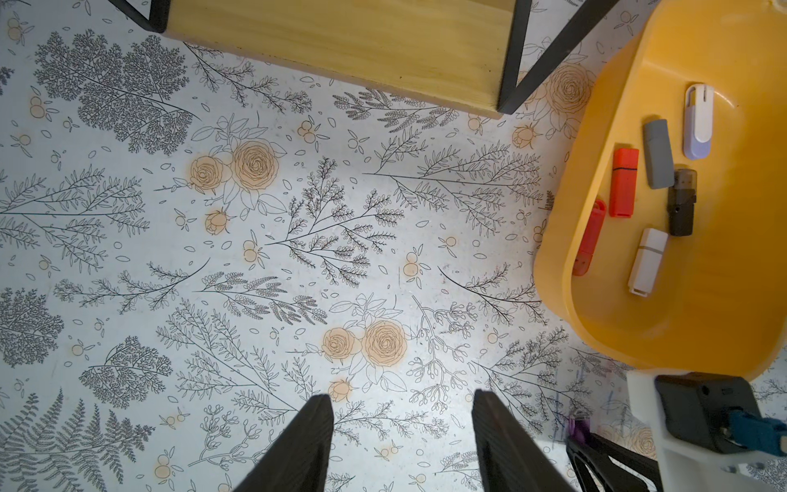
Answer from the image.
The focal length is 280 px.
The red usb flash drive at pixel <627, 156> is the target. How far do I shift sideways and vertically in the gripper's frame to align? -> 20 centimeters right and 5 centimeters up
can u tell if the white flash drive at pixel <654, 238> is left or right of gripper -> Right
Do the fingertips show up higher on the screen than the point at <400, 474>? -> Yes
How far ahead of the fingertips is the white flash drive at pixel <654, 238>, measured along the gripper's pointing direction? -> Roughly 15 centimeters
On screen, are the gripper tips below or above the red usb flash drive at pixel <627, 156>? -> Below
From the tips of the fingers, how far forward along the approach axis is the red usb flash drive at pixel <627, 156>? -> Roughly 18 centimeters
